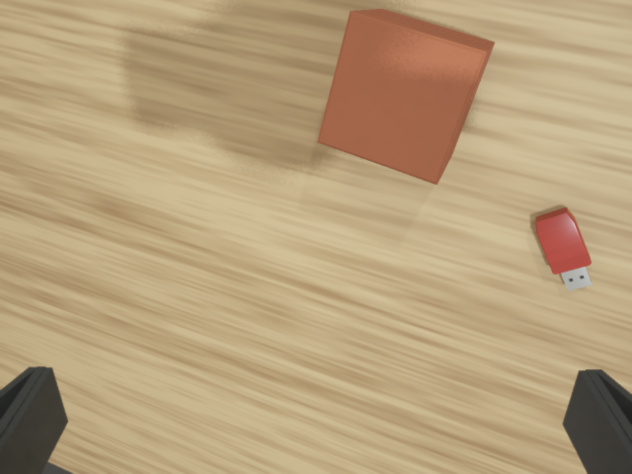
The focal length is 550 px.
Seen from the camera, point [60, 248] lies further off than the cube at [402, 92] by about 0.19 m.
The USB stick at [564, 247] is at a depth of 0.27 m.
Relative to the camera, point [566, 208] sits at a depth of 0.27 m.
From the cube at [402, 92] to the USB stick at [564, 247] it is 0.12 m.
